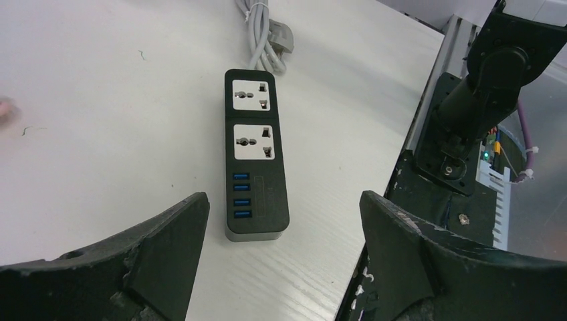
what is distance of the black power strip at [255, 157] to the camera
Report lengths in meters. 0.241 meters
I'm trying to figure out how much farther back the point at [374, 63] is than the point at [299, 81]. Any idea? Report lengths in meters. 0.055 meters
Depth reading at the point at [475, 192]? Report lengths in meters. 0.317 meters
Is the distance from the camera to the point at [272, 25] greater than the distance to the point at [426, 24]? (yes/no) no
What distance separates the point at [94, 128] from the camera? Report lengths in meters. 0.265 meters
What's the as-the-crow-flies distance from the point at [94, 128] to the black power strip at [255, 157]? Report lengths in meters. 0.155 meters
